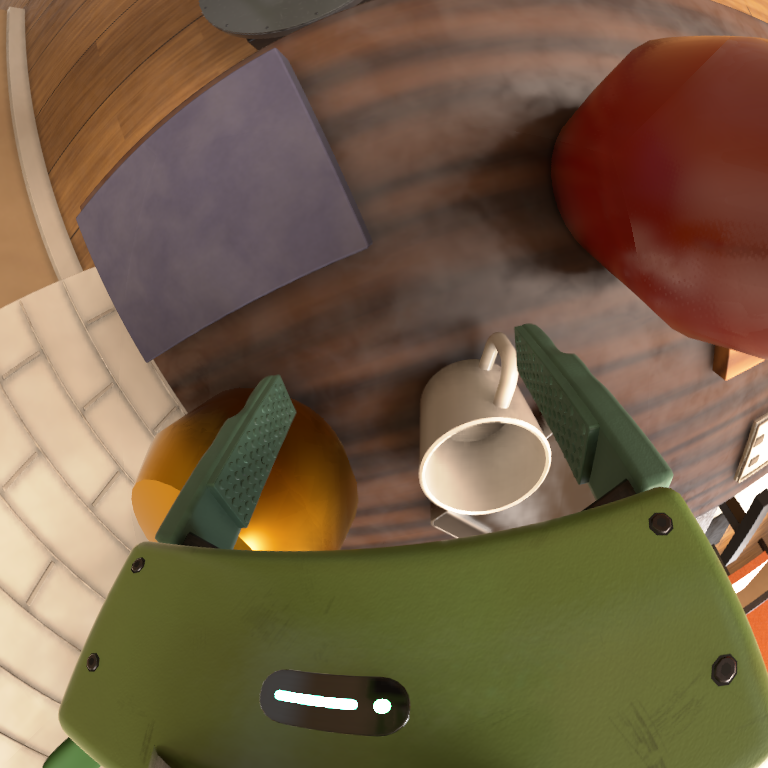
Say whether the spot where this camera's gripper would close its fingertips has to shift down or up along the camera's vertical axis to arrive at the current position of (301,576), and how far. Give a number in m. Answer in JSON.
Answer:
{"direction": "down", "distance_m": 0.034}

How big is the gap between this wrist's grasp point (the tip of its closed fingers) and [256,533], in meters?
0.127

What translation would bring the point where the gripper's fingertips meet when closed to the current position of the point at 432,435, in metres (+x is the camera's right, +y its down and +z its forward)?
(0.026, 0.039, 0.071)

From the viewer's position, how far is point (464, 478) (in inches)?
10.66

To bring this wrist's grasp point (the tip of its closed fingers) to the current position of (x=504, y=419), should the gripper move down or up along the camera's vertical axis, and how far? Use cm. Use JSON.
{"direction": "down", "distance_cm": 2.7}

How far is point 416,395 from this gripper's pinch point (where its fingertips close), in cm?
15.4

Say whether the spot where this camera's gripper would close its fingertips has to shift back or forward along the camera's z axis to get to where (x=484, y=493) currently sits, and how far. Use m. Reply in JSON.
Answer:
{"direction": "forward", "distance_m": 0.109}

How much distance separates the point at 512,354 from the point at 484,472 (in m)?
0.122

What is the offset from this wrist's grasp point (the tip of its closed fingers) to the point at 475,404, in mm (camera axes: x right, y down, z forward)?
(53, 18, 66)

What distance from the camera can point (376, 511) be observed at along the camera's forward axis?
38.1 centimetres

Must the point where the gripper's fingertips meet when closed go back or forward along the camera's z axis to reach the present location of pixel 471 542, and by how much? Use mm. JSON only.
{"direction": "back", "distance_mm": 102}

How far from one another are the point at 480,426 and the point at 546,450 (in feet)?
0.323

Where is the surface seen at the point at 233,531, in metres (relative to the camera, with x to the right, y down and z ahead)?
(-0.050, 0.049, 0.097)

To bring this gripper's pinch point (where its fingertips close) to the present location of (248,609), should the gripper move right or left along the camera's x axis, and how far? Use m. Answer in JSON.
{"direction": "left", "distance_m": 0.026}

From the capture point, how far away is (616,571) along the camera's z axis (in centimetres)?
3.2

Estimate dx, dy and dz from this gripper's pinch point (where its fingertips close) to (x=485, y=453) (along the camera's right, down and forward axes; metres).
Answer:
(0.086, 0.068, 0.146)

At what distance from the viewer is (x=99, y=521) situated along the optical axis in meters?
0.537

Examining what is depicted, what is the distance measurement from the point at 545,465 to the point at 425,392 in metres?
0.114

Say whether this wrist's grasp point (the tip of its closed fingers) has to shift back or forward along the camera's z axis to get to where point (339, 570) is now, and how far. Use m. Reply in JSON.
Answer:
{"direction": "back", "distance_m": 0.101}

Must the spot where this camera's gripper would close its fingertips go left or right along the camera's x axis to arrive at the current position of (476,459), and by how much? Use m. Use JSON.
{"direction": "right", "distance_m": 0.077}
